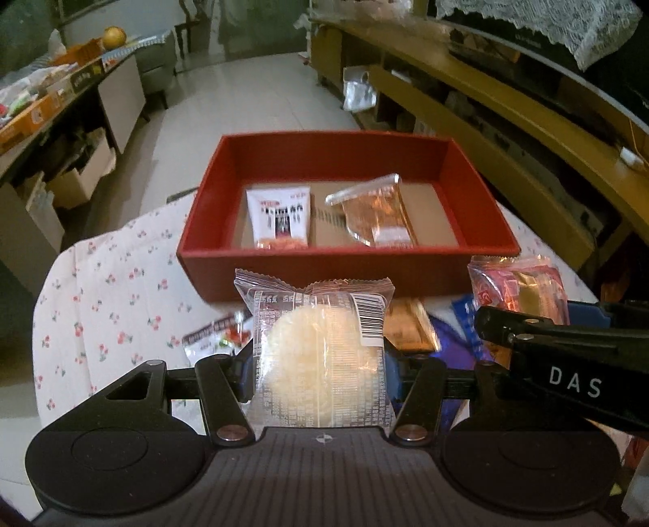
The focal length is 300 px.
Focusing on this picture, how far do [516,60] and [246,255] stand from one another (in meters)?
0.906

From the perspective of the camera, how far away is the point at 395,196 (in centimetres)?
31.6

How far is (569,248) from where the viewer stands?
0.995ft

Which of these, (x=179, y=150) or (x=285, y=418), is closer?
(x=285, y=418)

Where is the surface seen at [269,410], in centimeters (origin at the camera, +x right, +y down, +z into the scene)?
(-2.2, 5.4, 11.2)

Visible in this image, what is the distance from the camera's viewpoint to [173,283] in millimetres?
277

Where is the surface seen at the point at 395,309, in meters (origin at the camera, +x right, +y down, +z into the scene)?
(0.059, 0.029, 0.247)

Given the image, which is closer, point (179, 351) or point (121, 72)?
point (179, 351)

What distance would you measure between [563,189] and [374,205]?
0.299m

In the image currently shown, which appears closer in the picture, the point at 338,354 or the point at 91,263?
the point at 338,354

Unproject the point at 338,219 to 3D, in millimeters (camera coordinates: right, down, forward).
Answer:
(15, -60, 331)

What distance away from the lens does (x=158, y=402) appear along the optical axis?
0.067 meters

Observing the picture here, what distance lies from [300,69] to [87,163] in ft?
5.155

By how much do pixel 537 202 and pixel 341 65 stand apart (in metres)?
1.021

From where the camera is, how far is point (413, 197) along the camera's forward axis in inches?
14.25

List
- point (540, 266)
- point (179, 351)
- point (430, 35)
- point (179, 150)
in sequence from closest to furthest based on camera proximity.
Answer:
1. point (540, 266)
2. point (179, 351)
3. point (430, 35)
4. point (179, 150)

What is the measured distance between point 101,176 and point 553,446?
978 millimetres

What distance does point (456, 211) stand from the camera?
0.336m

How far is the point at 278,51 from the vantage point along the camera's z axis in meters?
2.041

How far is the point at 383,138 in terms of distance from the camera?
331 millimetres

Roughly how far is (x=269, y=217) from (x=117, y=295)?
183 millimetres

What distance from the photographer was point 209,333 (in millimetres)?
243

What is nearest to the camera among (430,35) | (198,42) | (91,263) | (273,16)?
(91,263)
